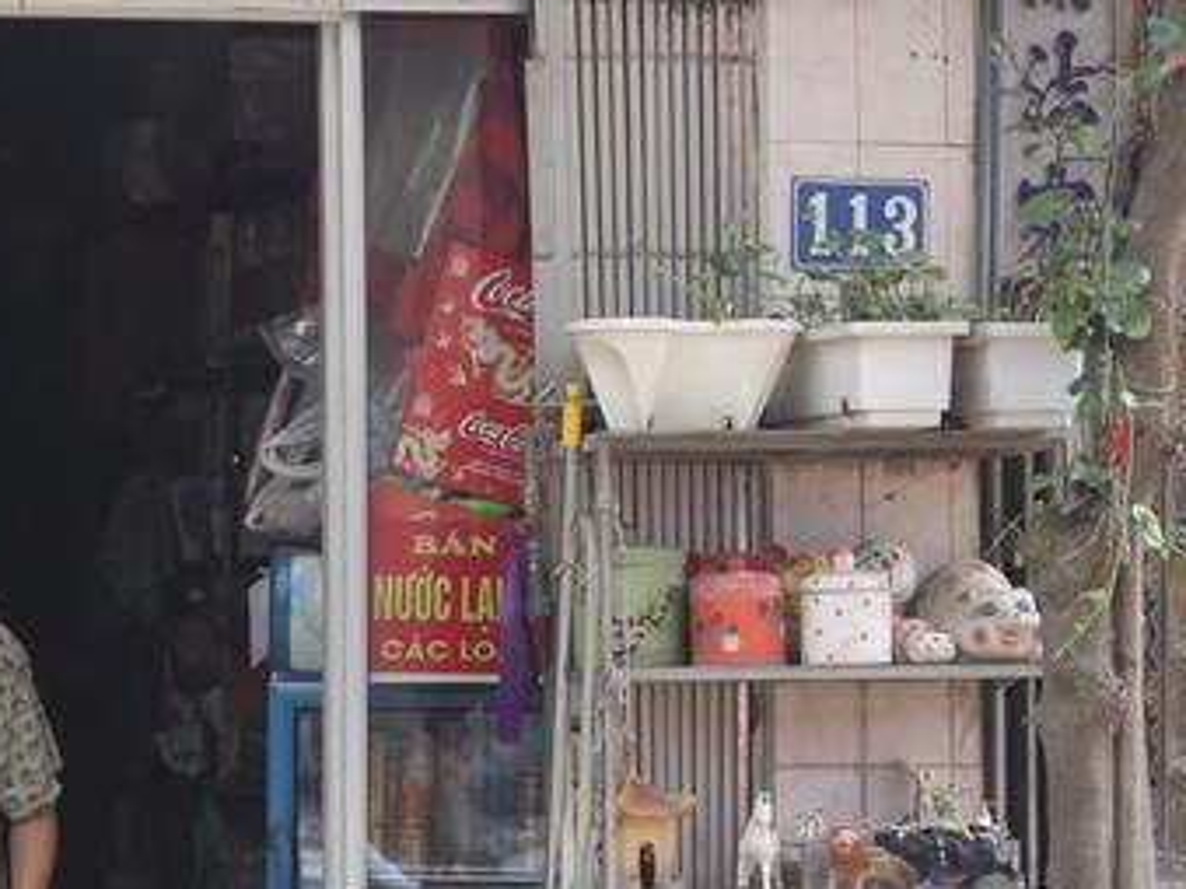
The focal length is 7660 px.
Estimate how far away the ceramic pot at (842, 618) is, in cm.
1530.5
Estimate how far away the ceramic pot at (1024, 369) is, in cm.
1518.7
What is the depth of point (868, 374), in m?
15.09
